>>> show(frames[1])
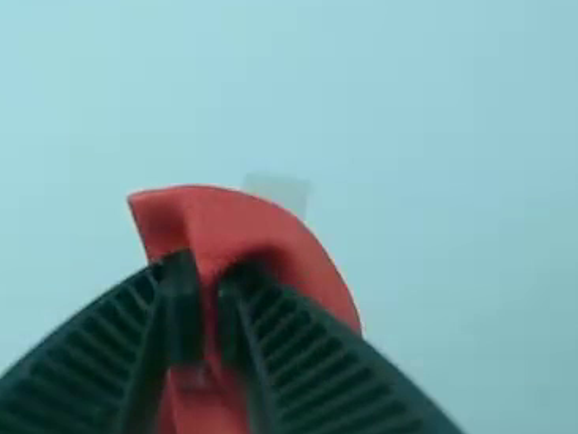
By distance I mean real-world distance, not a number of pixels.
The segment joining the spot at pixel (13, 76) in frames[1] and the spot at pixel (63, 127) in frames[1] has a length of 4.7 cm.
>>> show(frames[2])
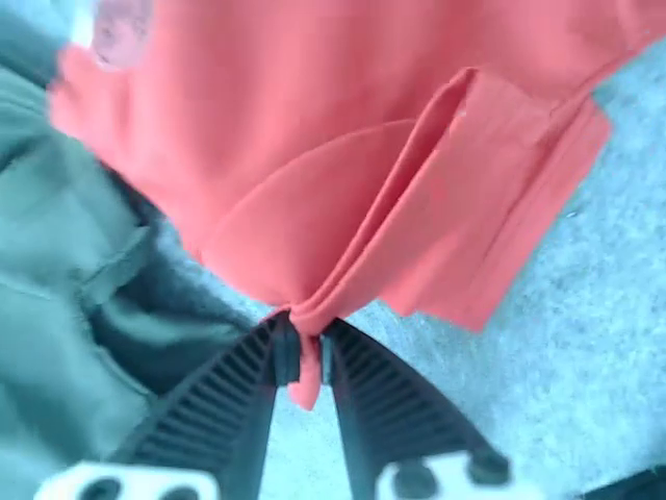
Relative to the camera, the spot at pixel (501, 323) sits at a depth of 22.8 cm.
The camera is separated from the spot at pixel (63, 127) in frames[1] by 47.2 cm.
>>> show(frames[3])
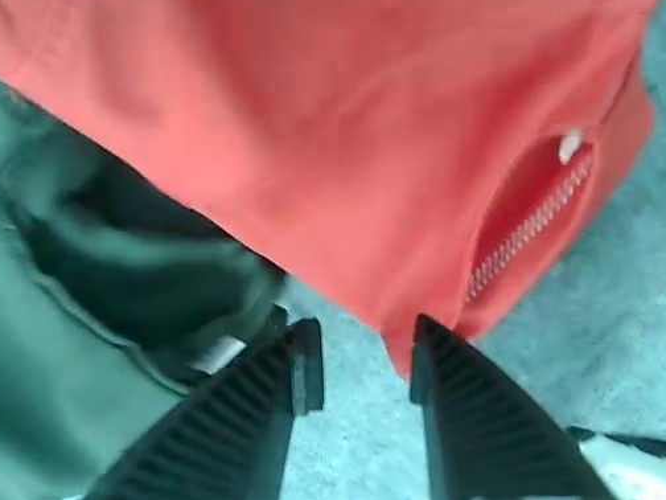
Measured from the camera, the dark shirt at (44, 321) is 15.6 cm away.
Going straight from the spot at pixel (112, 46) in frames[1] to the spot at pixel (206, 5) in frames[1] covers 7.1 cm.
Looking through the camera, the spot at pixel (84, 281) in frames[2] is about 17.9 cm away.
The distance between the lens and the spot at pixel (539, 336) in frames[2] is 23.1 cm.
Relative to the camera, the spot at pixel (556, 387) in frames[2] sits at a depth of 24.1 cm.
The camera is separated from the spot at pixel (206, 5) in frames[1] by 48.7 cm.
